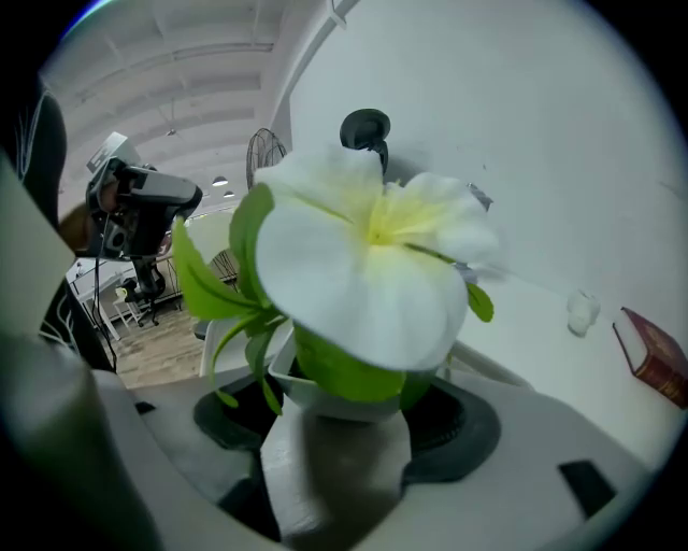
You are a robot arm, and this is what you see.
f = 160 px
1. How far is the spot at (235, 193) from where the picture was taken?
3.75 metres
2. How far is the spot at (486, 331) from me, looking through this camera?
0.17 metres
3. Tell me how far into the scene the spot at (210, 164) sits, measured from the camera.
2.93 metres
